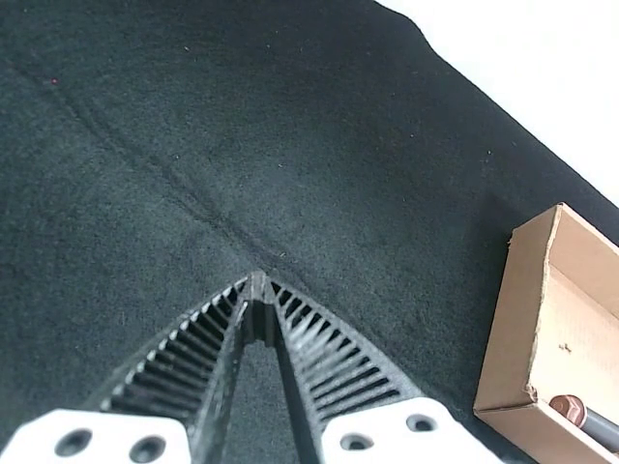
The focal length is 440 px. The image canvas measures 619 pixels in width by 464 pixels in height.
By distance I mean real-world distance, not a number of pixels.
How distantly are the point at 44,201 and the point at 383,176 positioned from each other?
26.0 cm

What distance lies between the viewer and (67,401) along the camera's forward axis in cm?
22.2

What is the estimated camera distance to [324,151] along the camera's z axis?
0.377 meters

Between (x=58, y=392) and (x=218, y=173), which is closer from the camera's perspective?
(x=58, y=392)

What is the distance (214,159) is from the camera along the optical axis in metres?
0.326

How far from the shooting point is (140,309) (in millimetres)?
257

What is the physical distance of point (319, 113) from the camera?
400mm

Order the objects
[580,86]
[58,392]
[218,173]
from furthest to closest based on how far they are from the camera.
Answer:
[580,86] > [218,173] > [58,392]

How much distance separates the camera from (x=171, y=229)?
0.941ft

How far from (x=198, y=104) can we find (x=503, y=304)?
29.9cm

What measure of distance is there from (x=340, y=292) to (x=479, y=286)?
0.133 m

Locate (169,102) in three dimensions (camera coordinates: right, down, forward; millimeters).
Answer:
(-109, -98, 337)

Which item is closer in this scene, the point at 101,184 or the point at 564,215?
the point at 101,184

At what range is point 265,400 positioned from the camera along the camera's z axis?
0.266 metres

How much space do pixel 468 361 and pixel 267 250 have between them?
0.565 feet

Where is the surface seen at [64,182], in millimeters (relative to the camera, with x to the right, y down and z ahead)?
(-155, -31, 276)

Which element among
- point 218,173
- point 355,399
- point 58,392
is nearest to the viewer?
point 355,399

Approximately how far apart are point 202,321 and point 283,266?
198mm

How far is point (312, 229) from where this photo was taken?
12.98 inches

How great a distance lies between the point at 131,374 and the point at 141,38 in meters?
0.345

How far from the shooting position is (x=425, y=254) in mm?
362

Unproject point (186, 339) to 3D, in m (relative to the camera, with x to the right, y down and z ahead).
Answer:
(-0.029, 0.025, 0.101)

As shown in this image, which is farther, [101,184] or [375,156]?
[375,156]
